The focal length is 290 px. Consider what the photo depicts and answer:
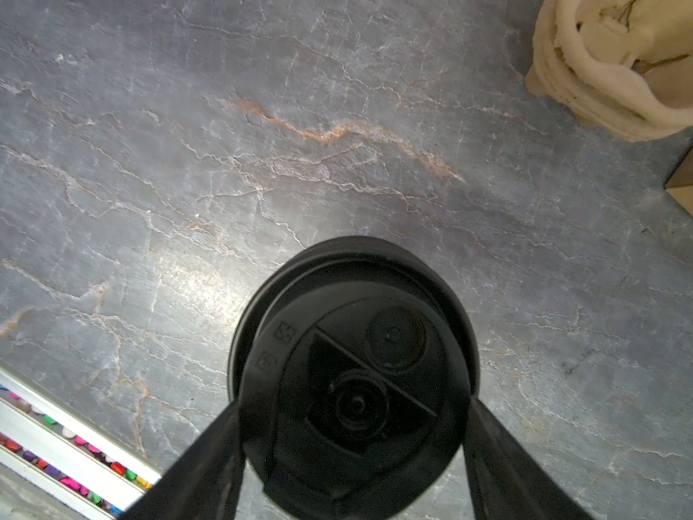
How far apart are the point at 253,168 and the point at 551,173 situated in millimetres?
217

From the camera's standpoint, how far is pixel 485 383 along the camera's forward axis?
0.23 meters

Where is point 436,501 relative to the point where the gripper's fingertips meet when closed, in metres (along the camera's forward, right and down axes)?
(0.139, 0.070, 0.131)

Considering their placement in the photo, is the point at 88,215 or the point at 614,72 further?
the point at 88,215

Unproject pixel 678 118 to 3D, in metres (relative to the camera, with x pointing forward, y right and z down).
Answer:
(0.144, 0.172, -0.069)

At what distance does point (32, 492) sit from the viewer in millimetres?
233

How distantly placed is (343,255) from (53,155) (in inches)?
9.46

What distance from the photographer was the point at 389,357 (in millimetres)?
91

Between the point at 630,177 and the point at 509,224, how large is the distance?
9.7cm

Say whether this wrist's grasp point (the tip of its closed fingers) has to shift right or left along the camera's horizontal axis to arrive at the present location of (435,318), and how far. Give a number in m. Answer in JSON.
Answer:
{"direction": "right", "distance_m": 0.026}

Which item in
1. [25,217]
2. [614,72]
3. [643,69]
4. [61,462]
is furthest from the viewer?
[61,462]

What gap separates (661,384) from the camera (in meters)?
0.23

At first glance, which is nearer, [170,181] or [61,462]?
[170,181]

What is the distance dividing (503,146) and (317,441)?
21.3 cm

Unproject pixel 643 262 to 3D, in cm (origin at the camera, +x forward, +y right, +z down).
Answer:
(21.7, 22.7, 0.2)

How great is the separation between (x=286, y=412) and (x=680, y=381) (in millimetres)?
317

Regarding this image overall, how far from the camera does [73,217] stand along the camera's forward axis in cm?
21.1

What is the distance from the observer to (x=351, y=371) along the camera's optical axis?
9.0 centimetres

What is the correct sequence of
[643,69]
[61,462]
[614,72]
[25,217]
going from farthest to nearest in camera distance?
[61,462]
[25,217]
[643,69]
[614,72]

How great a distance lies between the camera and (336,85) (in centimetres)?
20.3

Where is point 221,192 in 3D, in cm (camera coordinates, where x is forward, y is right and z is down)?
(21.0, -8.9, -4.6)

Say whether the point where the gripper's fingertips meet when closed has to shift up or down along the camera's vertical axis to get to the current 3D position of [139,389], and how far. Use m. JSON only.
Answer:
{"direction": "down", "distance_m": 0.043}

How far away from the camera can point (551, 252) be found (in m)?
0.22

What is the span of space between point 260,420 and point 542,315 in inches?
8.61

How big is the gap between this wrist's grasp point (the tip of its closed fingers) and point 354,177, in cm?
15.4

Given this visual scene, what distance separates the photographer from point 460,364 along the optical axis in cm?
8.9

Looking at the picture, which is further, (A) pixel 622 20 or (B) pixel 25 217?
(B) pixel 25 217
